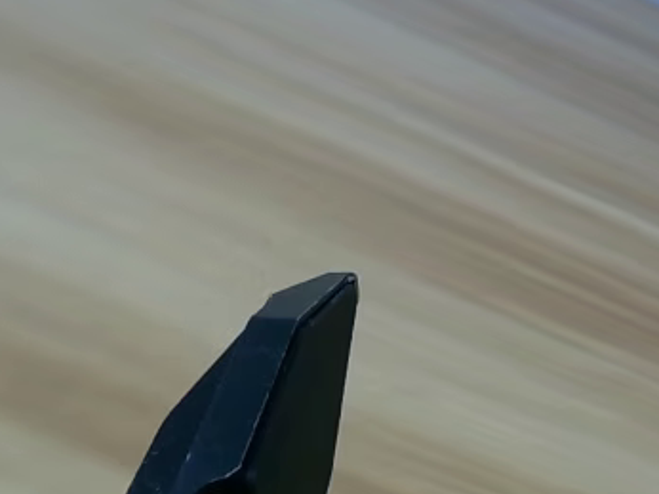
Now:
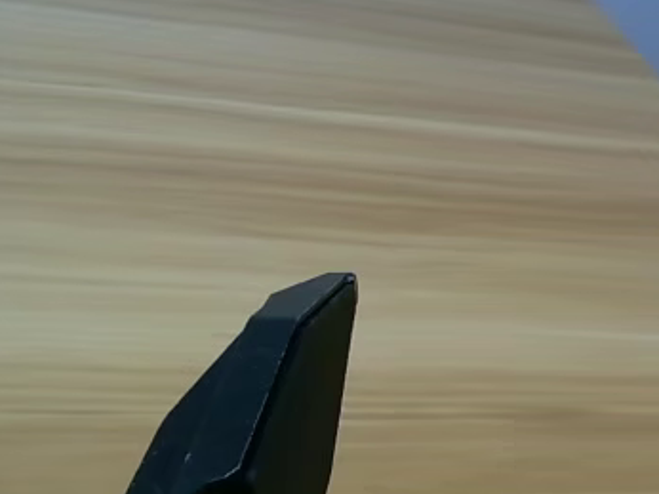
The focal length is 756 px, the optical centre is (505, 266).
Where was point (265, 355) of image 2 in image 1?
on the gripper
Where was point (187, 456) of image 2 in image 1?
on the gripper
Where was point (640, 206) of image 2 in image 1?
out of view
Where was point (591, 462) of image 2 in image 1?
out of view
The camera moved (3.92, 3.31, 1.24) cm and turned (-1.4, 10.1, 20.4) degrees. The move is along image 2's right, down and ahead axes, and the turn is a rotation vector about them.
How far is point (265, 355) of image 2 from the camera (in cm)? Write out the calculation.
Match in image 1: it moves with the camera, so can't triangulate
Depth by eye: about 9.5 cm
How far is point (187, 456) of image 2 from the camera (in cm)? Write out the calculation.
Match in image 1: it moves with the camera, so can't triangulate
Depth by eye: about 8.0 cm
